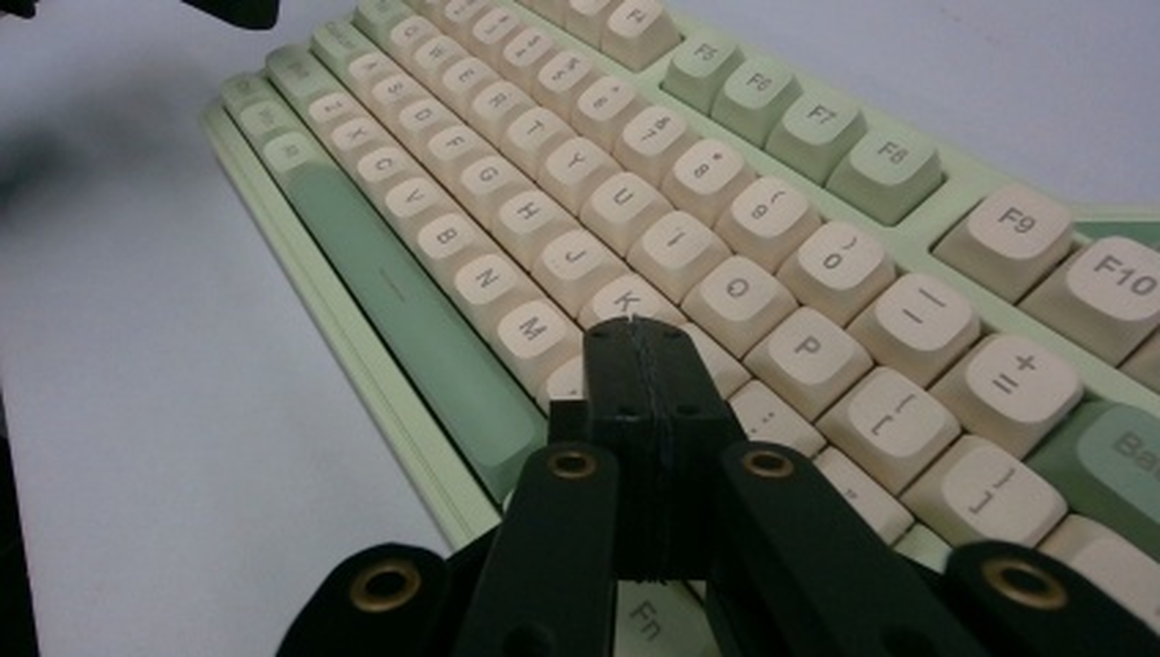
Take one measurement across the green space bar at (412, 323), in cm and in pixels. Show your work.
Physical span ≈ 1.7 cm
Edge pixels: (387, 342), (447, 299)
Span in pixels = sqrt((447 - 387)^2 + (342 - 299)^2) = 74 px
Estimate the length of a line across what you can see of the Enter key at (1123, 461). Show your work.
Physical span ≈ 1.8 cm
Edge pixels: (1090, 515), (1150, 418)
Span in pixels = sqrt((1150 - 1090)^2 + (515 - 418)^2) = 114 px
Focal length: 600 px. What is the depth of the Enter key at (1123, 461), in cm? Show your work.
Depth = focal length * physical span / span in pixels = 600 * 1.8 / 114 = 9.5 cm
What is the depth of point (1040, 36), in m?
0.195
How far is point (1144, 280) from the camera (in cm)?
10.2
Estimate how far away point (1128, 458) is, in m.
0.092
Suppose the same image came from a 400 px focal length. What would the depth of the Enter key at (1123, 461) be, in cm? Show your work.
Depth = focal length * physical span / span in pixels = 400 * 1.8 / 114 = 6.3 cm
